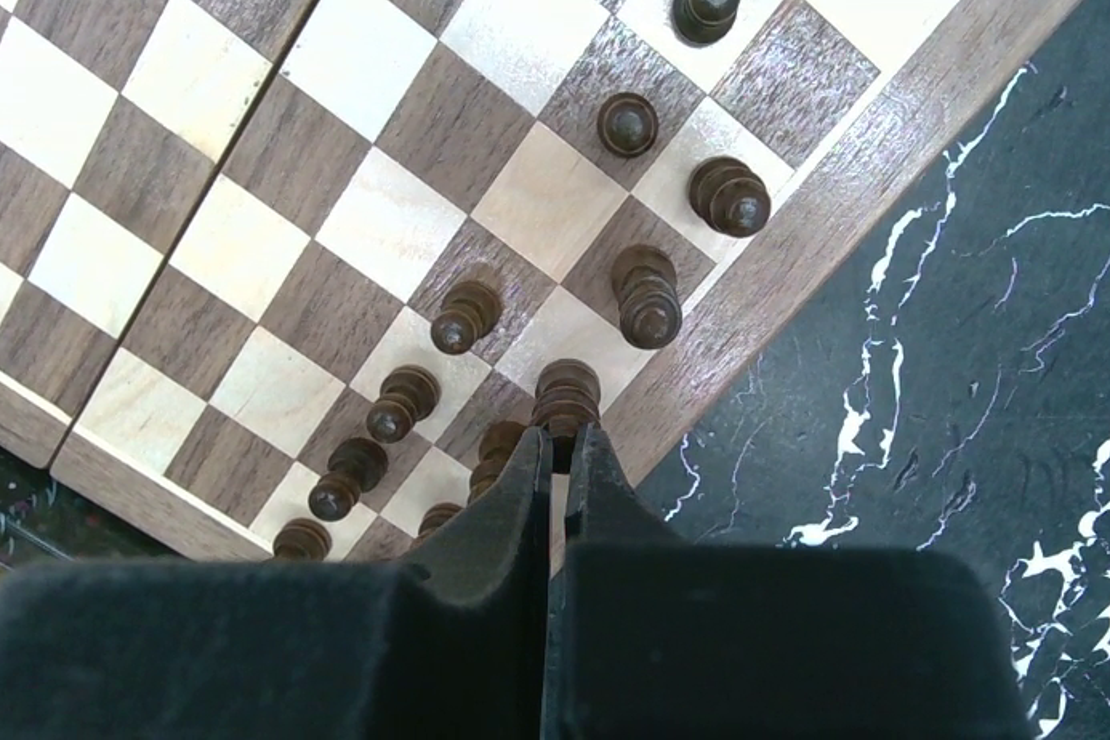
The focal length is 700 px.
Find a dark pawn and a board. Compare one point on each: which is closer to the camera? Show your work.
Dark pawn: pixel (727, 191), depth ≈ 14.3 cm
Board: pixel (95, 71), depth ≈ 17.3 cm
Depths: 14.3 < 17.3
Answer: dark pawn
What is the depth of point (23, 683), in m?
0.031
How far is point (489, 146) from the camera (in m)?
0.176
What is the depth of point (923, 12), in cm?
16.4
